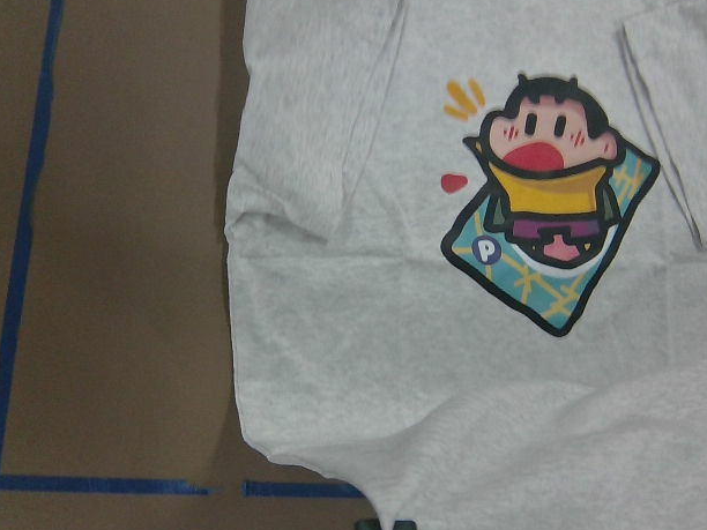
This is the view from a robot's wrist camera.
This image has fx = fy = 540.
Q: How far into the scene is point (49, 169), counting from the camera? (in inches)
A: ~13.9 in
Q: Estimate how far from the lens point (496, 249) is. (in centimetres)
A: ~42.8 cm
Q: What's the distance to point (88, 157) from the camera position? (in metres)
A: ~0.359 m
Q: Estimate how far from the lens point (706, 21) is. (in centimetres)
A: ~49.1 cm
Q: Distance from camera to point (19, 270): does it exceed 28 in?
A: no
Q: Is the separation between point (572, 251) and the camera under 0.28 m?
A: no
